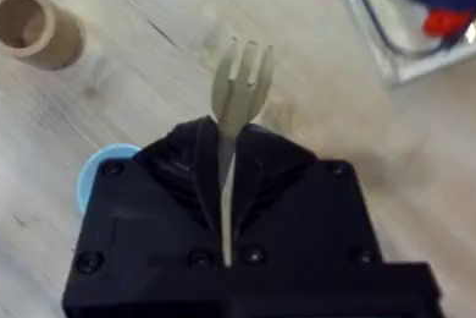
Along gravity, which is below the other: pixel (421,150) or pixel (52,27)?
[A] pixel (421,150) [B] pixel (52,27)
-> A
